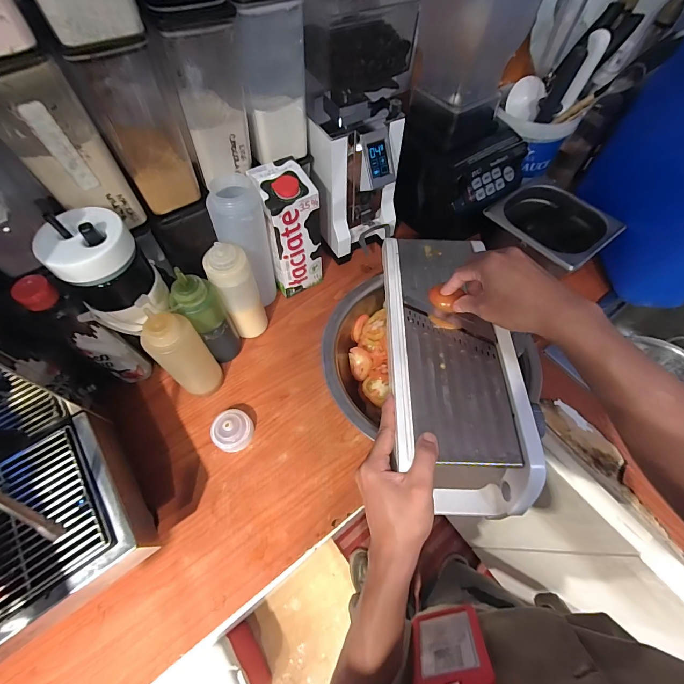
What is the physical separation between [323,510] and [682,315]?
83.3 cm

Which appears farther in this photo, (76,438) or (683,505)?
(76,438)

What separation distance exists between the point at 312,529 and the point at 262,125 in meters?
0.524

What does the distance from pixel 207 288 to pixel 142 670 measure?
0.429 metres

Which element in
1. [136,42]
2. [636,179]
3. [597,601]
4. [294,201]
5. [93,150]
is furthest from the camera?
[597,601]

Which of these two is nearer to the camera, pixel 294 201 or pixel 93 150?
pixel 93 150

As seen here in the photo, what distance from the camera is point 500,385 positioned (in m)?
0.382

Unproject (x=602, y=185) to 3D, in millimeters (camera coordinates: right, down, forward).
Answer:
(510, -307, 671)

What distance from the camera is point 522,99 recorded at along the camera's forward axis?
0.602m

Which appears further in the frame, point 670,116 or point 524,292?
point 670,116

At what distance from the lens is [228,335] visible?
517 mm

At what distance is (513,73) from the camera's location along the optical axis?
667 mm

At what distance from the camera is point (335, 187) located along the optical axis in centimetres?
52.5

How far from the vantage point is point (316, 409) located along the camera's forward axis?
511mm

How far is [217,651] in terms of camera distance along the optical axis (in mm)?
832

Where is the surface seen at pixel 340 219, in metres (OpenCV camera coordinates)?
(-0.002, -0.207, 0.576)

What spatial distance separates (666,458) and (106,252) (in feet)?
1.804

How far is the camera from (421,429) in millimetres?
349

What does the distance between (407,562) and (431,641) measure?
0.107 m

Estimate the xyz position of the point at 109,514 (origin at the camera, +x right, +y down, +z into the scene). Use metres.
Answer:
(-0.231, 0.171, 0.340)

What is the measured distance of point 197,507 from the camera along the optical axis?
44.3cm

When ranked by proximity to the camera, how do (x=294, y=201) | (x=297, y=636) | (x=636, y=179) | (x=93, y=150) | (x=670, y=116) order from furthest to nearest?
(x=297, y=636)
(x=636, y=179)
(x=670, y=116)
(x=294, y=201)
(x=93, y=150)

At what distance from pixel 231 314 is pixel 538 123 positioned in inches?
24.13
